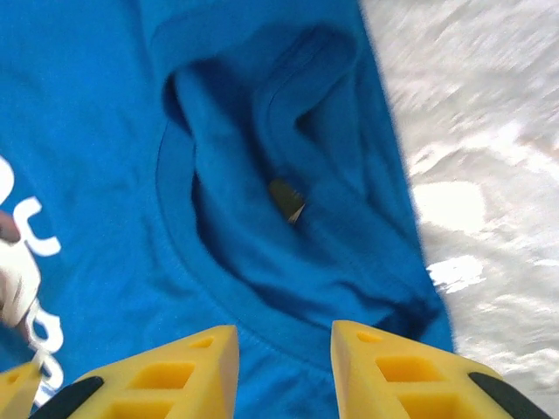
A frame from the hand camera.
Straight-line distance, the collar located at <200, 279> to the small yellow tag located at <287, 198> in cm? Just the number.
6

Answer this for the image: point <195, 75> closer to the camera than the collar located at <200, 279>?
Yes

From where the camera is, is point <218, 364> the more distant one compared to the small yellow tag located at <287, 198>?
No

How far into the scene is point <183, 101>, counting from the camera in cm? Just the number.
15

Does point <177, 202> lie beyond 20 centimeters of the camera?
No

What's the camera depth reading for point <203, 44> in cm? Just the number.
14

Guess how far point <24, 394> is from the lens. [cm] Just the number.
17

What's the distance from my viewpoint to point <433, 84> in cm? Just the number.
13

